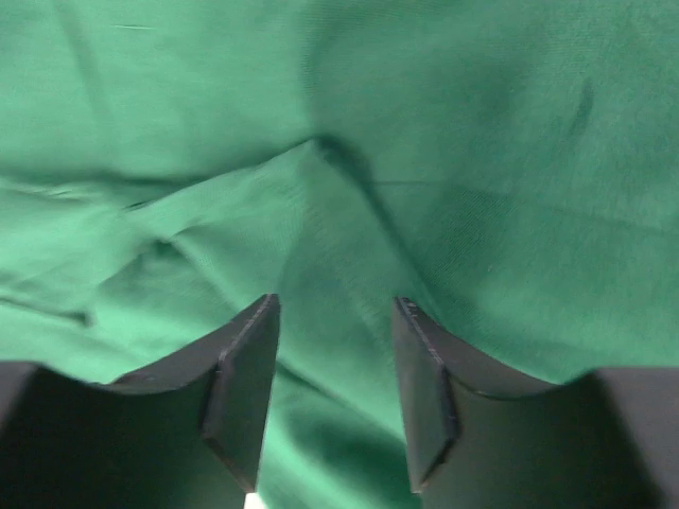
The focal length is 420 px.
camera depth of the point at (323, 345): 16.1 cm
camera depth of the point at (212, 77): 16.0 cm
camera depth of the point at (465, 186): 13.6 cm
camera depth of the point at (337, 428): 19.5 cm
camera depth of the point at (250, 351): 10.3 cm
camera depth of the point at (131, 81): 16.9 cm
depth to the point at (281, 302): 15.9 cm
